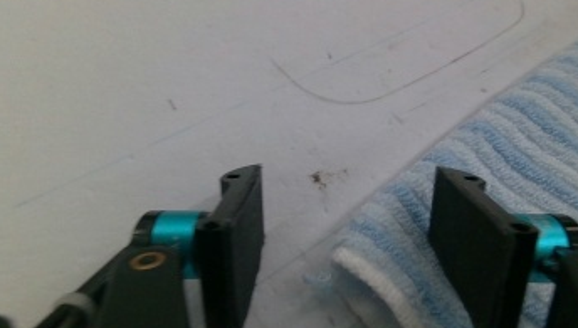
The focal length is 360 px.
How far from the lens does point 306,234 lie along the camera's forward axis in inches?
4.26

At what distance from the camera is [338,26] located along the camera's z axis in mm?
161

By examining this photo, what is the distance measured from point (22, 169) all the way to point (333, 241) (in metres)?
0.095

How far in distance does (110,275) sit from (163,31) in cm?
11.4

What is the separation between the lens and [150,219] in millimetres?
78

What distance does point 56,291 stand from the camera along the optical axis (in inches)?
3.71

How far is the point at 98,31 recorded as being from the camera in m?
0.146

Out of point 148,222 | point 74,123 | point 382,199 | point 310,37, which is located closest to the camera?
point 148,222

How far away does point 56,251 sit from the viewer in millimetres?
100

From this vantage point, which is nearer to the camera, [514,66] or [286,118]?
[286,118]

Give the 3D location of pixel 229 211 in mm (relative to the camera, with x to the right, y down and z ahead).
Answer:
(-12, 9, 72)

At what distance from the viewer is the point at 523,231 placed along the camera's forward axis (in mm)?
65

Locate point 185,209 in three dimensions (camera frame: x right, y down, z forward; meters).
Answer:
(-0.030, 0.014, 0.109)

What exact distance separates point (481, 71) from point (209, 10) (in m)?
0.121

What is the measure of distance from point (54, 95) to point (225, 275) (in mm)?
100

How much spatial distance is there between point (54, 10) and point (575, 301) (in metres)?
0.186

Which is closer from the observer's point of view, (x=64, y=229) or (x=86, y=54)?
(x=64, y=229)

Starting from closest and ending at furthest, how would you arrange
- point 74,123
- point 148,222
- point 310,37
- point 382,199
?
1. point 148,222
2. point 382,199
3. point 74,123
4. point 310,37

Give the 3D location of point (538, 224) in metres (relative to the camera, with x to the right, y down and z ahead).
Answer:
(0.053, 0.013, 0.073)

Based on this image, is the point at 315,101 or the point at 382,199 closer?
the point at 382,199

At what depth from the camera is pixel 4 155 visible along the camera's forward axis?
114 millimetres

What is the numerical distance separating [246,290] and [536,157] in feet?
0.335

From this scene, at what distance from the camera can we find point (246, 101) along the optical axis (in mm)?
134
